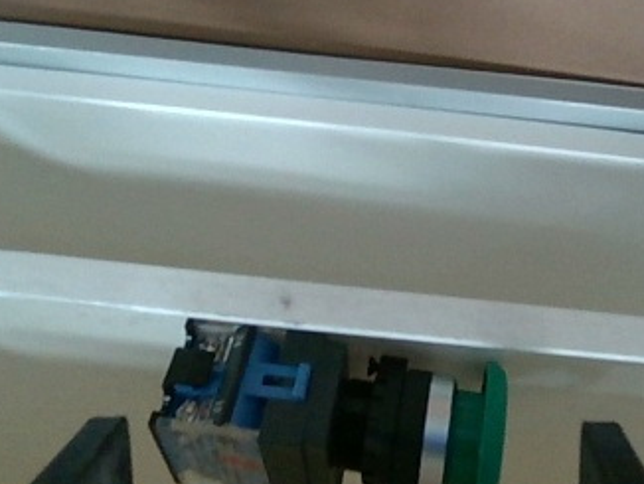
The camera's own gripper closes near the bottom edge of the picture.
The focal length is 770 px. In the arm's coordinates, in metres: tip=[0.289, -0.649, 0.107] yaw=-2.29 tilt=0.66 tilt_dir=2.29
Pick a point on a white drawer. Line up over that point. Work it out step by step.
White drawer: at (299, 188)
Spot straight below the gripper: (360, 430)
Offset right in the image ≈ -0.032 m
Offset up in the image ≈ -0.012 m (measured in the arm's xy plane; from this camera angle, the point appears above the landing spot)
Image right, in the arm's axes = (cos(yaw), sin(yaw)) = (cos(-2.29), sin(-2.29)) = (-0.659, -0.752)
Image up, in the arm's axes = (-sin(yaw), cos(yaw)) = (0.752, -0.659)
Move = offset right · image right + offset up · image up = -0.032 · (-0.659, -0.752) + (-0.012) · (0.752, -0.659) = (0.012, 0.032) m
Target = tip + move = (0.289, -0.649) + (0.012, 0.032) = (0.301, -0.617) m
Distance to move = √(0.012² + 0.032²) = 0.034 m
Lined up before moving (within 0.02 m)? 0.034 ≥ 0.02, so no
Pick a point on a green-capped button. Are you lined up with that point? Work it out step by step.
Green-capped button: at (328, 413)
Spot straight below the gripper: (360, 430)
Offset right in the image ≈ -0.007 m
Offset up in the image ≈ 0.006 m
Image right, in the arm's axes = (cos(yaw), sin(yaw)) = (cos(-2.29), sin(-2.29)) = (-0.659, -0.752)
Image up, in the arm's axes = (-sin(yaw), cos(yaw)) = (0.752, -0.659)
Move = offset right · image right + offset up · image up = -0.007 · (-0.659, -0.752) + 0.006 · (0.752, -0.659) = (0.009, 0.001) m
Target = tip + move = (0.289, -0.649) + (0.009, 0.001) = (0.298, -0.648) m
Distance to move = √(0.009² + 0.001²) = 0.009 m
Lined up (within 0.02 m)? 0.009 < 0.02, so yes
